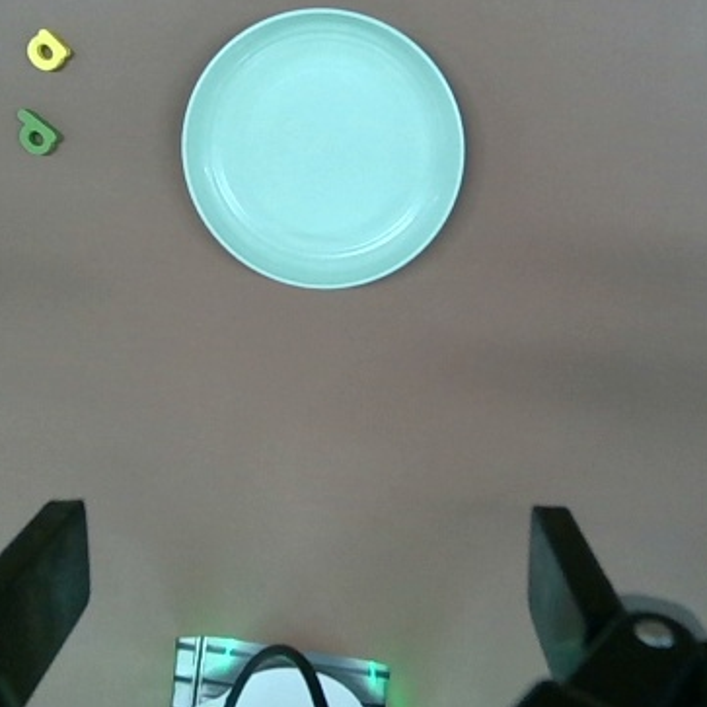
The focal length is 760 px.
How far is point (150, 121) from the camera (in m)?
0.554
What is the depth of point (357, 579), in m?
0.664
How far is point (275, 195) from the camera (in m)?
0.561
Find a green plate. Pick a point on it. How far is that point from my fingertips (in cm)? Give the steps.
Where the fingertips would meet: pixel (315, 522), depth ≈ 16.4 cm
Green plate: pixel (322, 148), depth ≈ 55.1 cm
Ahead = object depth - fingertip depth = 55.1 - 16.4 = 38.7 cm
Right of the fingertips ≈ -2.1 cm
Down from the fingertips ≈ -13.2 cm
Distance = √(ahead² + right² + down²) = √(38.7² + (-2.1)² + (-13.2)²) = 40.9 cm
